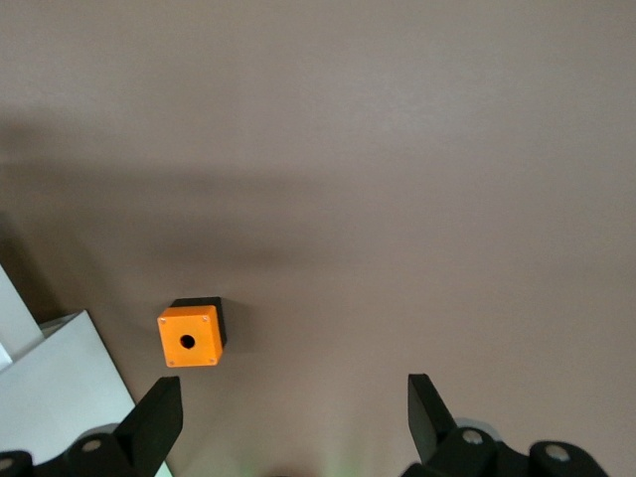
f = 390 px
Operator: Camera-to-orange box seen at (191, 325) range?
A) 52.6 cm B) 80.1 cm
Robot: A
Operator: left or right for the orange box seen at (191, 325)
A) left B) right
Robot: A
